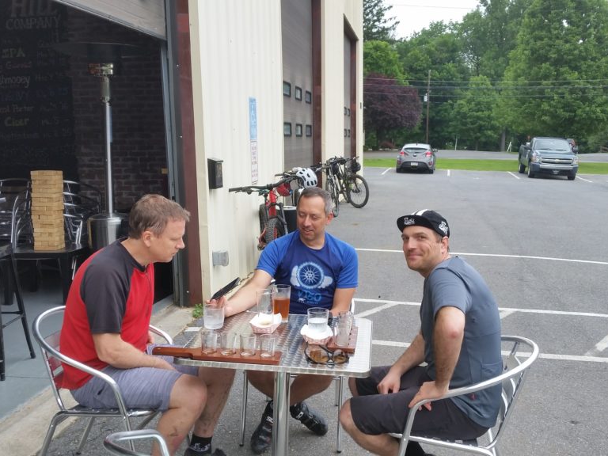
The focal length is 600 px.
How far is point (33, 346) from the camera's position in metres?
4.69

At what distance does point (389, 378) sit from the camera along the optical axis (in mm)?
2763

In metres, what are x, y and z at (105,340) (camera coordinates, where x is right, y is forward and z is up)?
(-0.83, 2.51, -0.47)

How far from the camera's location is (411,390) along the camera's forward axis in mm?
2564

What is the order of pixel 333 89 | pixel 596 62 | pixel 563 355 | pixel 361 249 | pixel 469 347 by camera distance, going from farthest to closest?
pixel 596 62
pixel 333 89
pixel 361 249
pixel 563 355
pixel 469 347

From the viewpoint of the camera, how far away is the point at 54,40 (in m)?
7.67

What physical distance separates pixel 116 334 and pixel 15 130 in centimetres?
635

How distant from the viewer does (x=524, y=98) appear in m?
38.8

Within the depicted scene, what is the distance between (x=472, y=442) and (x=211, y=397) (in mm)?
1248

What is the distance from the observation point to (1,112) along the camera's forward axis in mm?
7829

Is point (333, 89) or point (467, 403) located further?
point (333, 89)

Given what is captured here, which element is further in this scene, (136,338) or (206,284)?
(206,284)

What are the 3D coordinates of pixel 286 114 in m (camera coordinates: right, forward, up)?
(-0.28, 9.89, 1.88)

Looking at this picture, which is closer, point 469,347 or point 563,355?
point 469,347

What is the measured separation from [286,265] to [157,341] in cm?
171

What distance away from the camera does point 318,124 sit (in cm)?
1261

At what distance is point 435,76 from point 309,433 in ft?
225

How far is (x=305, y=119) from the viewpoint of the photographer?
38.1 feet

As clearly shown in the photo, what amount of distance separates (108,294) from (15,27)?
6.56 metres

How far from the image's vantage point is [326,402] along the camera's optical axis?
3.95 metres

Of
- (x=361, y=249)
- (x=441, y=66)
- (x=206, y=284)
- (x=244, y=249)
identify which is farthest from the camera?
(x=441, y=66)

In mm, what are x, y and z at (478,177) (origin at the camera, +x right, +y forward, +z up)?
(7181, 24417, 2067)

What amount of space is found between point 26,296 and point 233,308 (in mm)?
4022
